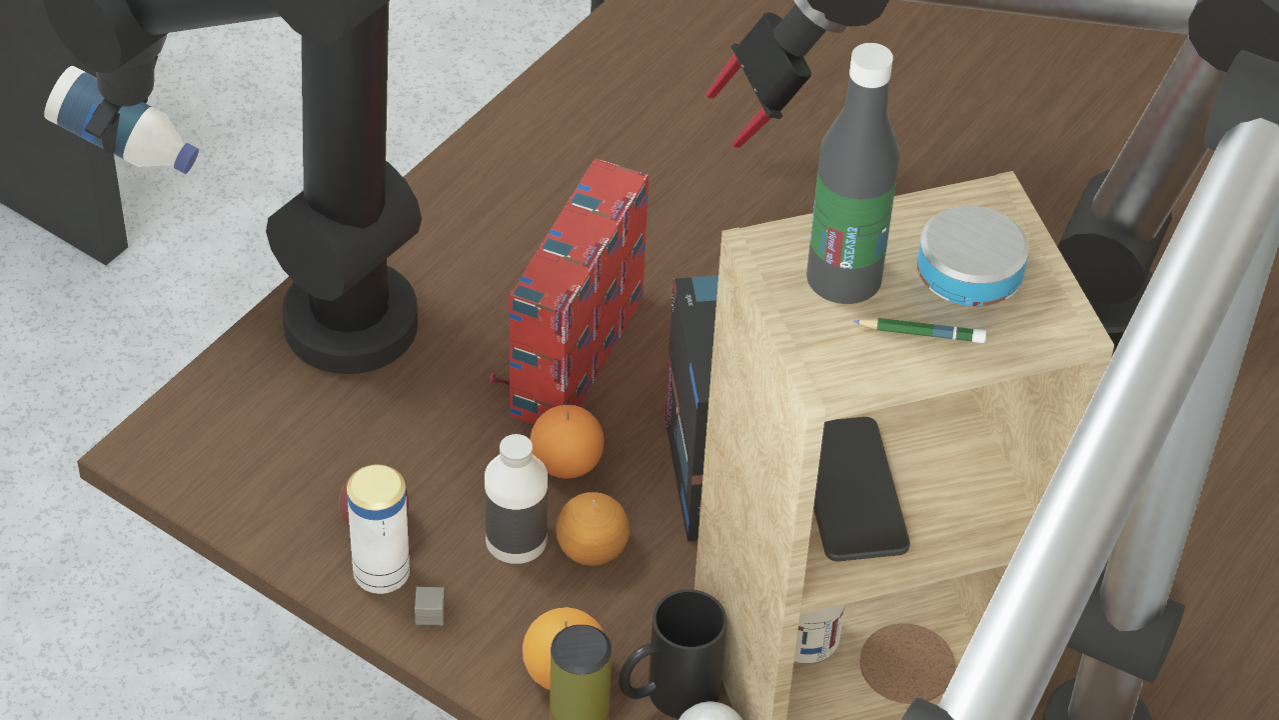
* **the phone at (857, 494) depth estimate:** 229cm.
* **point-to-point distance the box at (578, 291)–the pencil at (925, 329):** 55cm.
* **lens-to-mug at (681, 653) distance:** 238cm.
